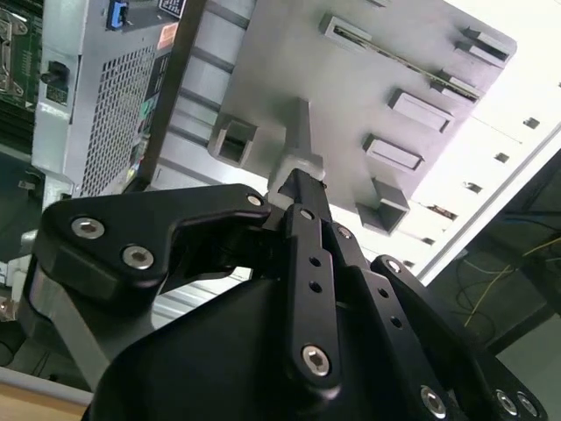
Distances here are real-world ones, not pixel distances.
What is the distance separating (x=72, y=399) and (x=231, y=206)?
3.594 feet

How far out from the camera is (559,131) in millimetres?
333

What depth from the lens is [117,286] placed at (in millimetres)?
68

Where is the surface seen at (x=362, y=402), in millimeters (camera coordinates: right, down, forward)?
(17, 39, 69)

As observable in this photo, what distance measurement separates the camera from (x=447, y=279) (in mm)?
1456

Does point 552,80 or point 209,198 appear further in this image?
point 552,80

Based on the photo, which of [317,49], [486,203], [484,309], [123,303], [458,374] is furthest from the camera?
[484,309]

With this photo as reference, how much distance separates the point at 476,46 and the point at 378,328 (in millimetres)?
280

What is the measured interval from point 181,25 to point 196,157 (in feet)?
0.41

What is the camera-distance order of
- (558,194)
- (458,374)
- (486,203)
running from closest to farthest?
(458,374), (486,203), (558,194)

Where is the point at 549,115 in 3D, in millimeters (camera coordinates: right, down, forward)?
(257, -88, 327)

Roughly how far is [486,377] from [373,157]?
0.886 feet

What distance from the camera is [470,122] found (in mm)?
333

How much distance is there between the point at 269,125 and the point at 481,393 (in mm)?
288

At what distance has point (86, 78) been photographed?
0.17m

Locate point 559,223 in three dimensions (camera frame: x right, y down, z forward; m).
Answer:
(1.050, 0.057, 1.284)

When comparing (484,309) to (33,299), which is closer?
(33,299)

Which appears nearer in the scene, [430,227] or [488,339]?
[430,227]

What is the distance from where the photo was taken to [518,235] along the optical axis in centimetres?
132.6

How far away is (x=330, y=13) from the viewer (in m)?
0.28

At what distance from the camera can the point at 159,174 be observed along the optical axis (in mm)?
376

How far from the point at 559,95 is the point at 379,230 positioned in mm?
205

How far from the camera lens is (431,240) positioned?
1.354ft
